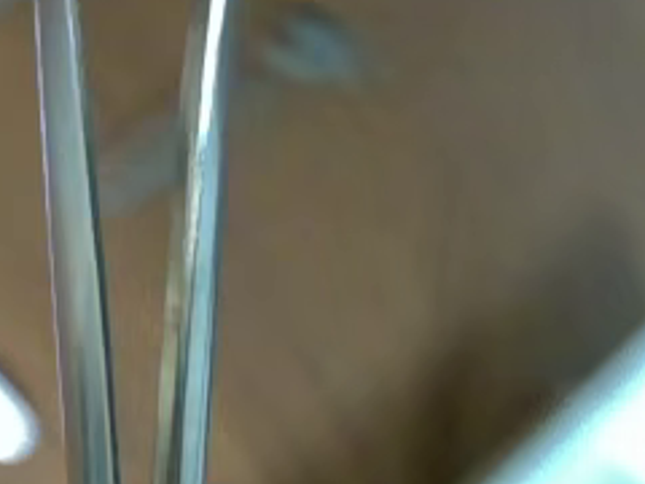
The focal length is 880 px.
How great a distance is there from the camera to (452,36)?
1.279ft

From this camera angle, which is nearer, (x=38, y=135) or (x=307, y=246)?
(x=38, y=135)

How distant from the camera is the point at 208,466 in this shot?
0.315 m

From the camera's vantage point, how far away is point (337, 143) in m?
0.353

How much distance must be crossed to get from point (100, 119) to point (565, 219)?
8.75 inches

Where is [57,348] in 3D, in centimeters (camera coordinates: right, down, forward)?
(-9.0, 3.6, 28.4)

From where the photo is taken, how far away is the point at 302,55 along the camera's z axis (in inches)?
13.62

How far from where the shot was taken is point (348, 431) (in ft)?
1.145

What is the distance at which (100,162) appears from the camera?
0.973 feet

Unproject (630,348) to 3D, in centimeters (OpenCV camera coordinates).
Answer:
(14.0, 5.1, 44.0)

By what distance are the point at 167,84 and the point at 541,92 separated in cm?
18.1

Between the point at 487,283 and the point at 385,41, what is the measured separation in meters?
0.111

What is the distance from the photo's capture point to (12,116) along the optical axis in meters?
0.280

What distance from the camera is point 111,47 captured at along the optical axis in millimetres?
301

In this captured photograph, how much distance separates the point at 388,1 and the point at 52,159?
0.158 metres

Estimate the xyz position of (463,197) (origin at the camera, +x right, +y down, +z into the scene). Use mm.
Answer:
(56, -18, 388)

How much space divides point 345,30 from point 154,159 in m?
0.099

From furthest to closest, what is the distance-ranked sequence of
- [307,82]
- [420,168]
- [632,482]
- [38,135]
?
1. [632,482]
2. [420,168]
3. [307,82]
4. [38,135]

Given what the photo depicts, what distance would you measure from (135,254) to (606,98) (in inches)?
9.65

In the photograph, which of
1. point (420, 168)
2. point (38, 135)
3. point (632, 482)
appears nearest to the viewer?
point (38, 135)

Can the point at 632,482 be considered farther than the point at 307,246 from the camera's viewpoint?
Yes

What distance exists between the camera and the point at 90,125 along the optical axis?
0.295 m

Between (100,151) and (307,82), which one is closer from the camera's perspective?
(100,151)
